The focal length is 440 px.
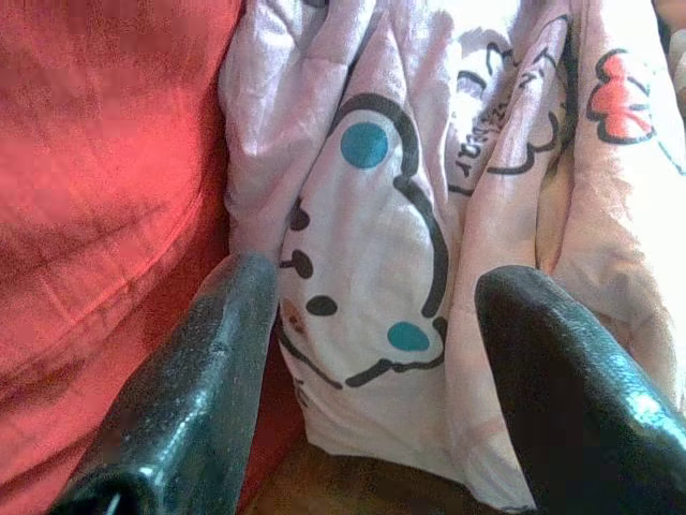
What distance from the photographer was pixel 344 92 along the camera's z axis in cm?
25.2

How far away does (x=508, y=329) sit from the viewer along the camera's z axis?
8.6 centimetres

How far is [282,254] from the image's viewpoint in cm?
30.1

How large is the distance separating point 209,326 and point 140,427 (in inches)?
0.70

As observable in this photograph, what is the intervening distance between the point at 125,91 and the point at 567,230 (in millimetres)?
209

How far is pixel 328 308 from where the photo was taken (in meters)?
0.302

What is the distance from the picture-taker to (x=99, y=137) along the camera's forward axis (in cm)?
15.3

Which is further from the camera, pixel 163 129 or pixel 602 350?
pixel 163 129

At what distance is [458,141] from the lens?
10.11 inches

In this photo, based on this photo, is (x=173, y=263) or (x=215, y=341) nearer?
(x=215, y=341)

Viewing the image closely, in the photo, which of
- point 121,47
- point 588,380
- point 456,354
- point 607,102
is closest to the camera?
point 588,380

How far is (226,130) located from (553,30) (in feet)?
0.677

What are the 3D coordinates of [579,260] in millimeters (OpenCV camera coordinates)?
(119, 1, 216)

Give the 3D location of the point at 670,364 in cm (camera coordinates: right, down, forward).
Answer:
(15.3, 5.0, 20.1)

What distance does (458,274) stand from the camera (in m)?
0.257

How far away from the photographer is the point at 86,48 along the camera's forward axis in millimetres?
129

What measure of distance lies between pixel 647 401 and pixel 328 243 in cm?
22.9

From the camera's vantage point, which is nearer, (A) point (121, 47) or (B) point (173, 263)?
(A) point (121, 47)

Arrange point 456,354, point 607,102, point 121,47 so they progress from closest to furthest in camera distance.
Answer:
point 121,47 → point 607,102 → point 456,354

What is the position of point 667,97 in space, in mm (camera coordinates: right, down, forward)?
(176, -87, 233)

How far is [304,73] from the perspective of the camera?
246 millimetres

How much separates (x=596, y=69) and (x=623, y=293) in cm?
12.3

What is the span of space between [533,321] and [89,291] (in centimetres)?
18.3
